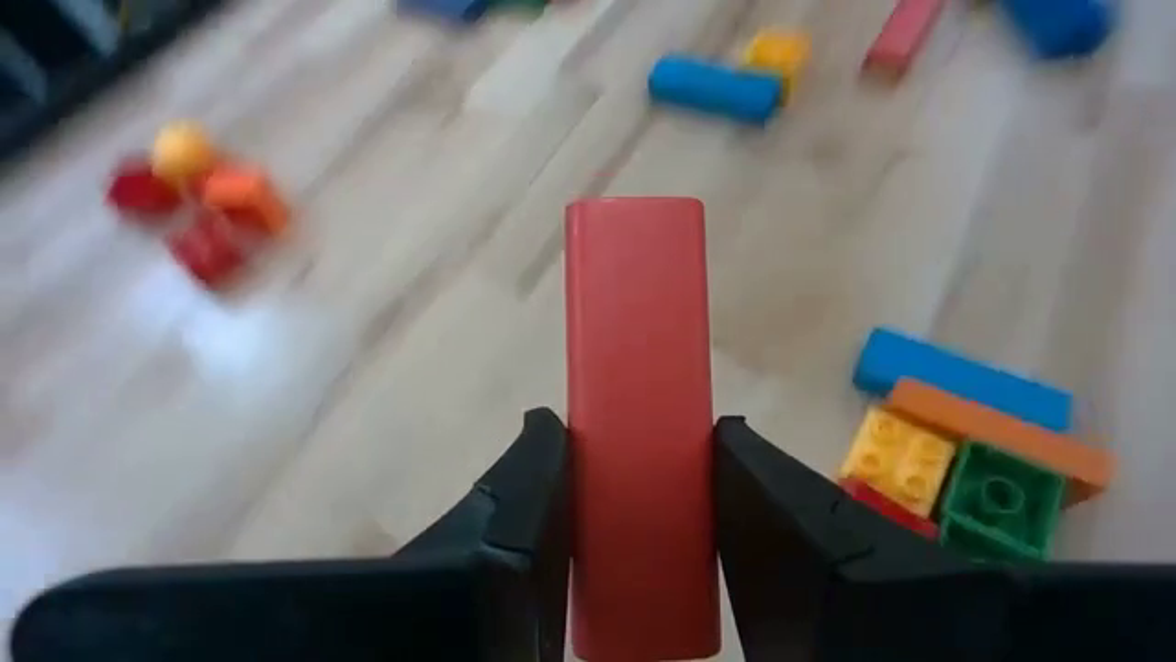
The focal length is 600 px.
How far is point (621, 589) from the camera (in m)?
0.093
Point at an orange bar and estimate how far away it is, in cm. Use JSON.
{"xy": [958, 416], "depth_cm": 22.3}
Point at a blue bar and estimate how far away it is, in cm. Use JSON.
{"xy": [895, 355], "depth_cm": 24.6}
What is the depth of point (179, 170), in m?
0.358
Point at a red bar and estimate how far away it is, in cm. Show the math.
Location: (638, 333)
Endpoints: (572, 431), (712, 428)
Size in pixels = sqrt((712 - 572)^2 + (431 - 428)^2) = 140 px
Physical size: about 2.3 cm
Distance from the camera = focal length * physical size / size in pixels = 600 * 2.3 / 140 = 9.9 cm
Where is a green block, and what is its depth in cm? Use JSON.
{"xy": [1002, 497], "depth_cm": 21.0}
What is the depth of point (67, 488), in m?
0.283
